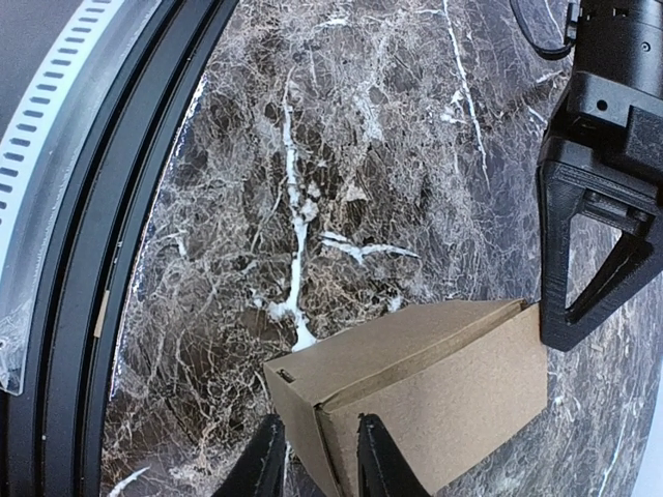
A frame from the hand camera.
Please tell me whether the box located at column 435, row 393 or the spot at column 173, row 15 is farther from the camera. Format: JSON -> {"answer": "spot at column 173, row 15"}
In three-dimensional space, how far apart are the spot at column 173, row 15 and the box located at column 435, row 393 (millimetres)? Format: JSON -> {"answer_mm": 296}
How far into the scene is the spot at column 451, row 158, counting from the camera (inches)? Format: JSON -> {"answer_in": 10.5}
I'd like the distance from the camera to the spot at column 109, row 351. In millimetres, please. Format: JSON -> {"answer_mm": 179}
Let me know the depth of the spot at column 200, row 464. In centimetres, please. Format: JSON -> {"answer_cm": 18.3}
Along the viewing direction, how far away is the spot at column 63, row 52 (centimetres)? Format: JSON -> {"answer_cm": 18.5}
